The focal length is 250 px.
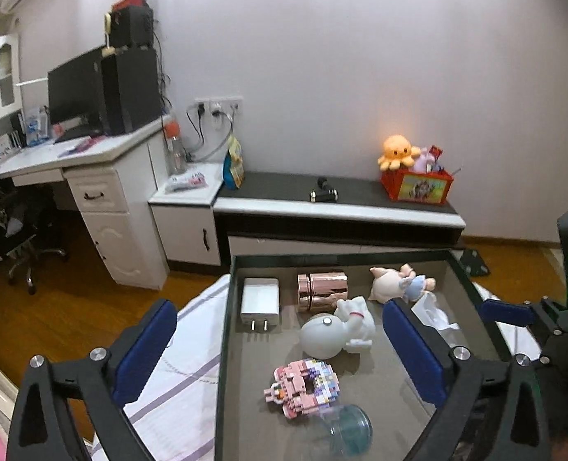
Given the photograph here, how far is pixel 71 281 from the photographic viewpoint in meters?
1.090

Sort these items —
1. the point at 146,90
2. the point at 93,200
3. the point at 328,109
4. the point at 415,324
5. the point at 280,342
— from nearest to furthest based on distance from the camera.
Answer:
the point at 415,324 → the point at 280,342 → the point at 93,200 → the point at 146,90 → the point at 328,109

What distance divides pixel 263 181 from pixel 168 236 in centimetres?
53.0

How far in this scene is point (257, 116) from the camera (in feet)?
3.741

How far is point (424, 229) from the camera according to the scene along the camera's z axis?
105.7 cm

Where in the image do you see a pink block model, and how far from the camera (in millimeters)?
(304, 382), 186 millimeters

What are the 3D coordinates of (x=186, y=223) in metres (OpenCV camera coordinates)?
(-0.431, -0.030, 1.065)

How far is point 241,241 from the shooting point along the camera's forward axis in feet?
3.666

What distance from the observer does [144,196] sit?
97.5 cm

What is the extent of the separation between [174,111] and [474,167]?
175.9 centimetres

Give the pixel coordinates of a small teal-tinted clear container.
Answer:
[346, 435]

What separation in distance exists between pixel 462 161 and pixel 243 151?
127.9cm

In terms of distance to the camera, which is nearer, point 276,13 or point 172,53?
point 276,13

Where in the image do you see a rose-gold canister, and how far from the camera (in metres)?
[322,291], 0.253 metres

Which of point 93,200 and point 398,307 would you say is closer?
point 398,307

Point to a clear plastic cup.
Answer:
[365, 441]

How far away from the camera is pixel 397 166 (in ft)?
3.422

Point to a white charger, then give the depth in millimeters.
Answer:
(260, 304), 257 millimeters

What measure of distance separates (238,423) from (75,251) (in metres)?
1.763

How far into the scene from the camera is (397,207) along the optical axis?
1.083m

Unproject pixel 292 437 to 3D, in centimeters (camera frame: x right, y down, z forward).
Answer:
(0.8, 17.8, 16.4)

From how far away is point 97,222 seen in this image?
2.883ft

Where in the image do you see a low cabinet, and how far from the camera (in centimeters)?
(336,212), 102.3 centimeters
